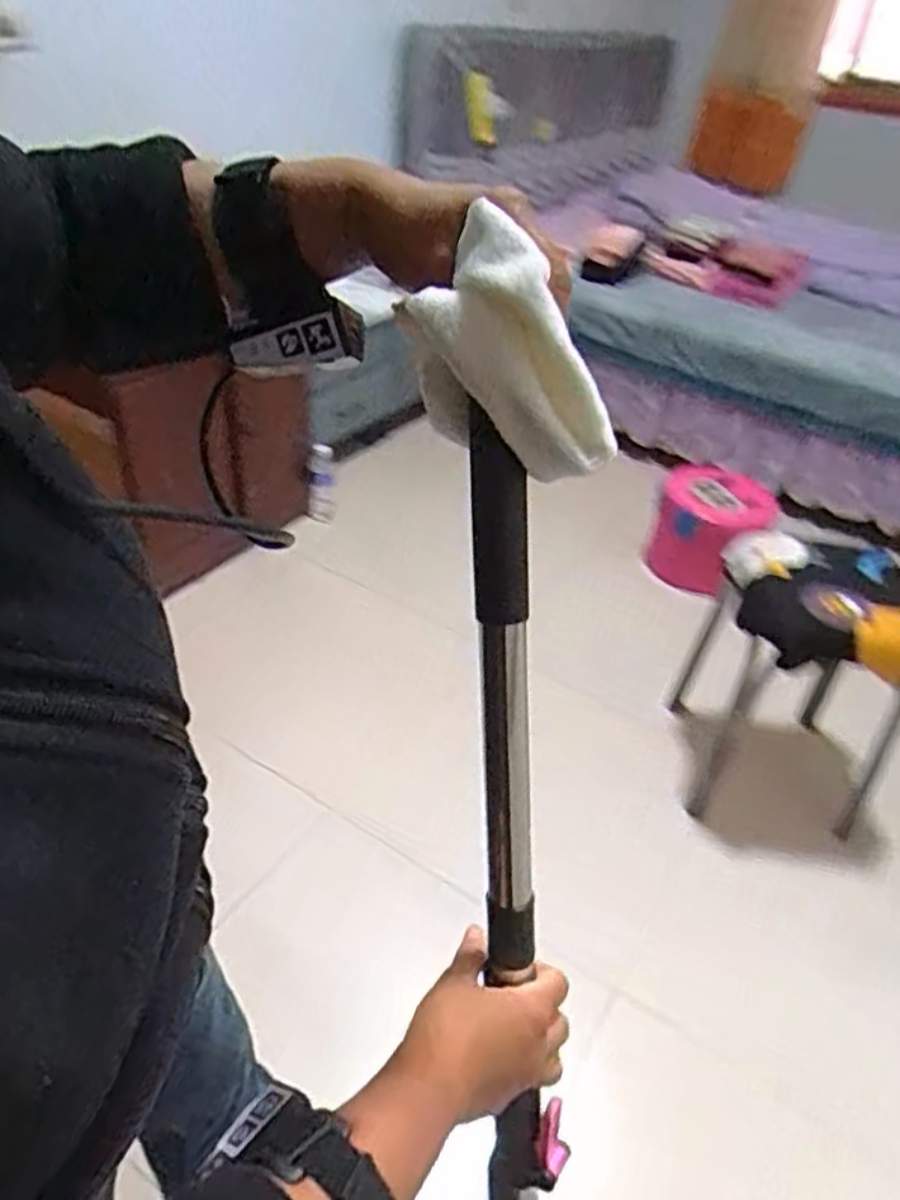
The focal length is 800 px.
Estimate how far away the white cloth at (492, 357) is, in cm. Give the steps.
Edge pixels: (475, 201), (583, 476)
True size ≈ 13.0 cm
Size in the image = √((583 − 475)² + (476 − 201)²) = 295 px
Distance from the camera = focal length × true size / size in the image = 800 × 13.0 / 295 = 35.3 cm
